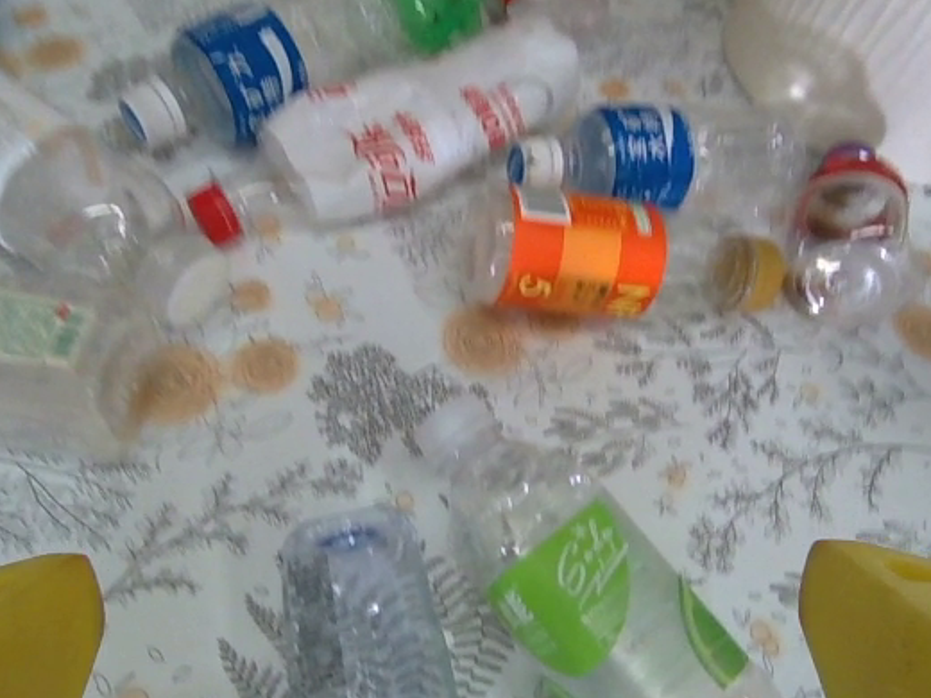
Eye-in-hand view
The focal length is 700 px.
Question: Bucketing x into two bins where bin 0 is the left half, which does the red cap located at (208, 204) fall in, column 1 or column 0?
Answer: column 0

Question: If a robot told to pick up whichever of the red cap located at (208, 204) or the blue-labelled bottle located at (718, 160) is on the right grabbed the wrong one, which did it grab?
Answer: the red cap

